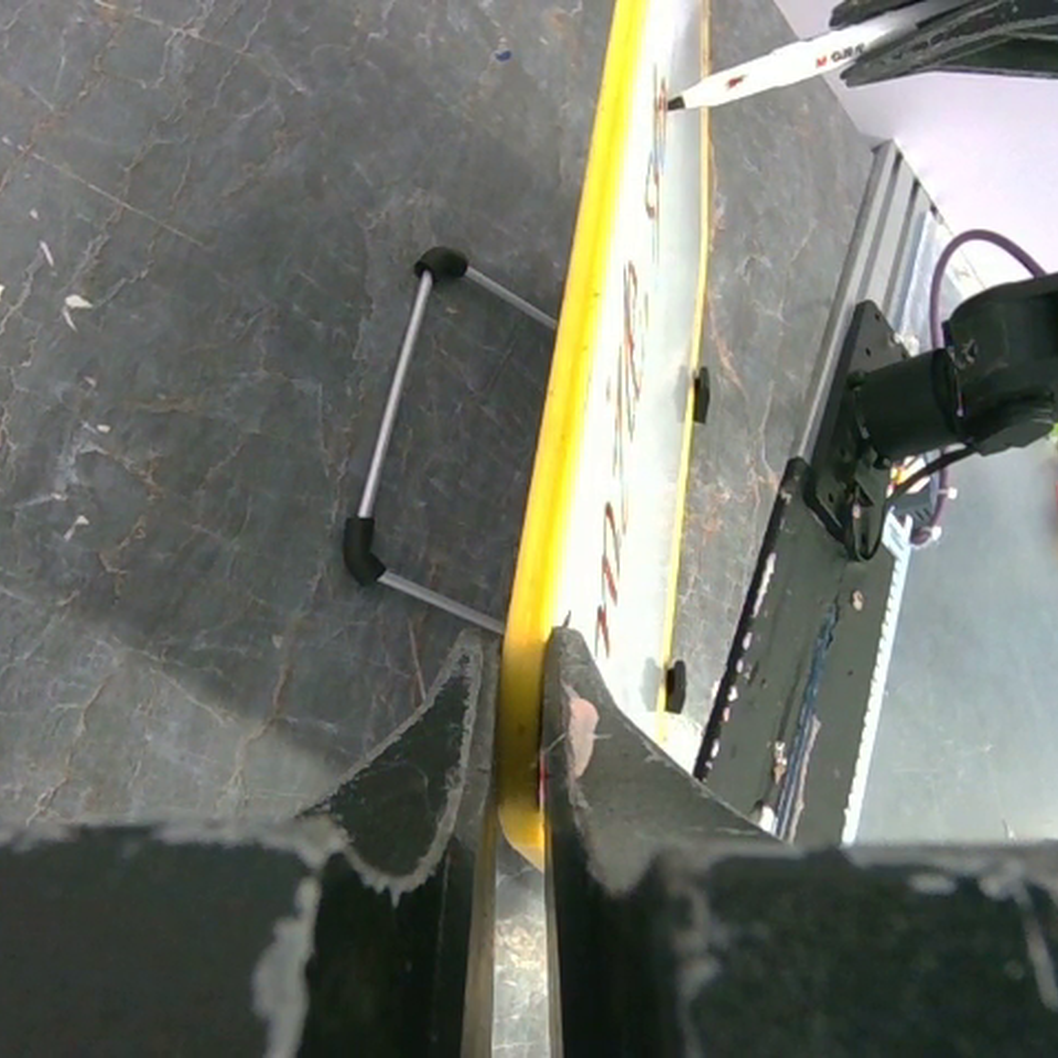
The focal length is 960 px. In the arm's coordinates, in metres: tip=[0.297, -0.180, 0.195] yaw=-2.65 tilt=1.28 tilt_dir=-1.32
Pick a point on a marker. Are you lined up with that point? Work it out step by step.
Marker: pixel (825, 54)
Spot straight below the gripper: (134, 744)
Offset right in the picture ≈ 0.109 m
Offset up in the picture ≈ 0.182 m
Picture right, in the arm's axes = (cos(yaw), sin(yaw)) = (cos(-2.65), sin(-2.65)) = (-0.882, -0.472)
Picture up, in the arm's axes = (-sin(yaw), cos(yaw)) = (0.472, -0.882)
Move = offset right × picture right + offset up × picture up = 0.109 × (-0.882, -0.472) + 0.182 × (0.472, -0.882) = (-0.010, -0.212) m
New position = tip + move = (0.297, -0.180) + (-0.010, -0.212) = (0.287, -0.392) m
Length of the move = √((-0.010)² + (-0.212)²) = 0.212 m
Lined up (within 0.02 m)? 0.212 ≥ 0.02, so no
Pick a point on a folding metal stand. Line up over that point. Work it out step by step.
Folding metal stand: pixel (444, 265)
Spot straight below the gripper: (134, 744)
Offset right in the picture ≈ 0.104 m
Offset up in the picture ≈ 0.207 m
Picture right, in the arm's axes = (cos(yaw), sin(yaw)) = (cos(-2.65), sin(-2.65)) = (-0.882, -0.472)
Picture up, in the arm's axes = (-sin(yaw), cos(yaw)) = (0.472, -0.882)
Move = offset right × picture right + offset up × picture up = 0.104 × (-0.882, -0.472) + 0.207 × (0.472, -0.882) = (0.006, -0.232) m
New position = tip + move = (0.297, -0.180) + (0.006, -0.232) = (0.303, -0.412) m
Length of the move = √(0.006² + (-0.232)²) = 0.232 m
Lined up to begin with (within 0.02 m)? 0.232 ≥ 0.02, so no
